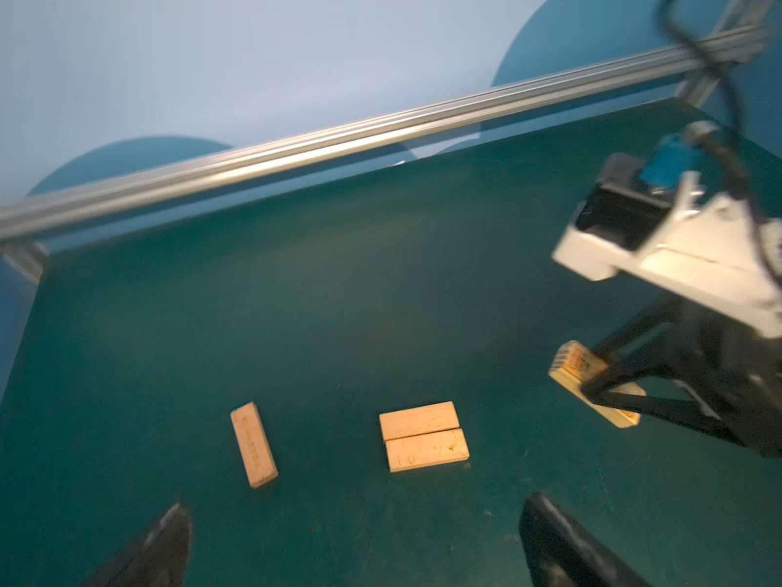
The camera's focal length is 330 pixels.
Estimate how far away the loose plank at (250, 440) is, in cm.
30.9
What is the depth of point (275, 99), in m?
0.470
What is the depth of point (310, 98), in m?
0.482
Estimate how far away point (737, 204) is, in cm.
13.3
